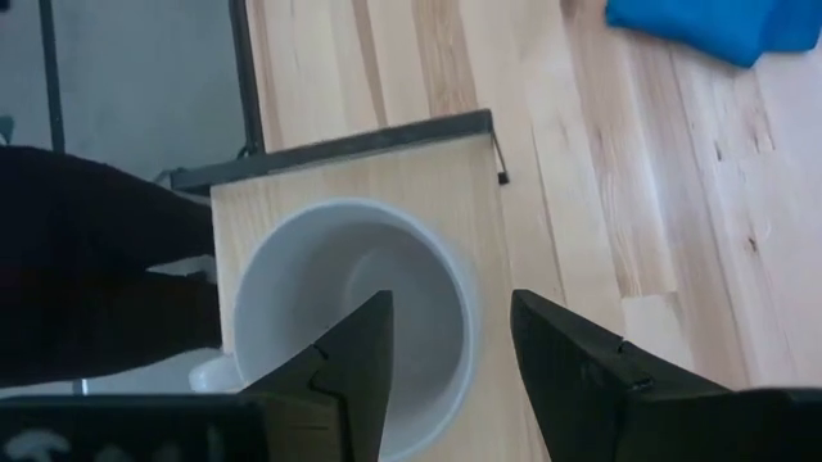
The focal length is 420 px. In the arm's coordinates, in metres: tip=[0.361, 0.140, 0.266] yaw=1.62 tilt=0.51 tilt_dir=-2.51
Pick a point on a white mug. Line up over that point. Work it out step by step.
White mug: pixel (349, 249)
Going straight down, the gripper lands at: (498, 279)
Error right in the picture ≈ -0.073 m
Error up in the picture ≈ 0.017 m
Picture right, in the arm's axes = (cos(yaw), sin(yaw)) = (cos(1.62), sin(1.62)) = (-0.049, 0.999)
Picture up, in the arm's axes = (-sin(yaw), cos(yaw)) = (-0.999, -0.049)
Move = error right × picture right + error up × picture up = -0.073 × (-0.049, 0.999) + 0.017 × (-0.999, -0.049) = (-0.013, -0.074) m
New position = tip + move = (0.361, 0.140) + (-0.013, -0.074) = (0.348, 0.066) m
Length of the move = √((-0.013)² + (-0.074)²) = 0.075 m
Lined up before the move (within 0.02 m)? 0.075 ≥ 0.02, so no
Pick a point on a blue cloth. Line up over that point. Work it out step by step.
Blue cloth: pixel (737, 30)
Going straight down, the gripper lands at: (498, 279)
Error right in the picture ≈ 0.170 m
Error up in the picture ≈ 0.187 m
Picture right, in the arm's axes = (cos(yaw), sin(yaw)) = (cos(1.62), sin(1.62)) = (-0.049, 0.999)
Picture up, in the arm's axes = (-sin(yaw), cos(yaw)) = (-0.999, -0.049)
Move = error right × picture right + error up × picture up = 0.170 × (-0.049, 0.999) + 0.187 × (-0.999, -0.049) = (-0.195, 0.161) m
New position = tip + move = (0.361, 0.140) + (-0.195, 0.161) = (0.166, 0.301) m
Length of the move = √((-0.195)² + 0.161²) = 0.253 m
Lined up before the move (within 0.02 m)? 0.253 ≥ 0.02, so no
